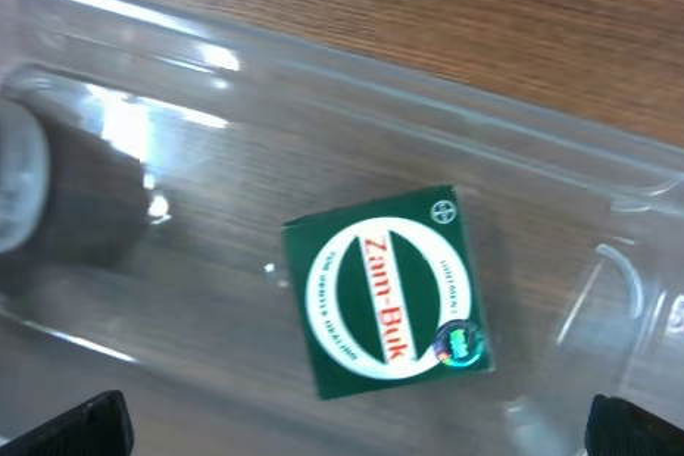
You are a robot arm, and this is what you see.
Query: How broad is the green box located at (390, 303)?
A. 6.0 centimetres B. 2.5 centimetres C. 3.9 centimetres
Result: A
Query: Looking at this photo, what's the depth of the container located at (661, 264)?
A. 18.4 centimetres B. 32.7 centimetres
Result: A
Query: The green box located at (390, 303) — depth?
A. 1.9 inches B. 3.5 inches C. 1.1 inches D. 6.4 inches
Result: D
